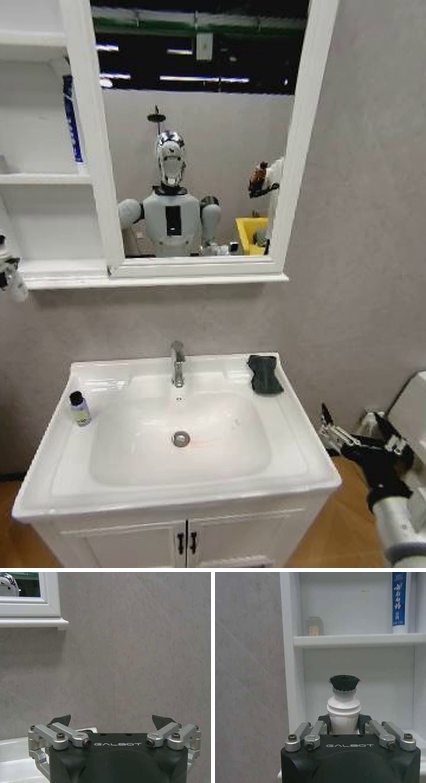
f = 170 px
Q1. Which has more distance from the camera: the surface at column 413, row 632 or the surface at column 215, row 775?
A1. the surface at column 215, row 775

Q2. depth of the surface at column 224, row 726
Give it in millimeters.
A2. 446 millimetres

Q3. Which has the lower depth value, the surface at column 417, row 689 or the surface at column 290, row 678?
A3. the surface at column 290, row 678

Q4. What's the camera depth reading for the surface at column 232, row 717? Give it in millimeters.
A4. 442 millimetres

